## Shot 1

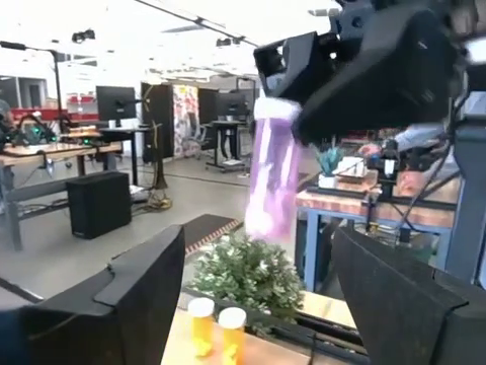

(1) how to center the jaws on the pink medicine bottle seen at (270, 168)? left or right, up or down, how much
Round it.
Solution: 0 inches to the right / 1 inch up
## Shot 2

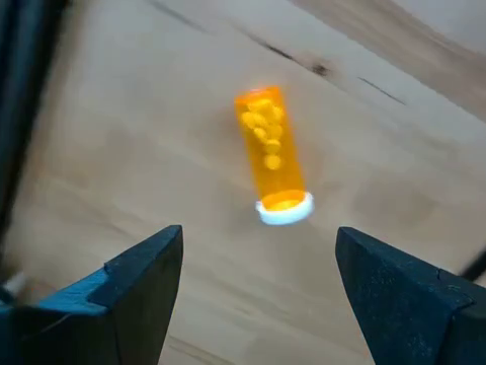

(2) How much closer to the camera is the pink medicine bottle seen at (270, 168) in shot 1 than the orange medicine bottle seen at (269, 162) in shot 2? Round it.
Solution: 2 inches
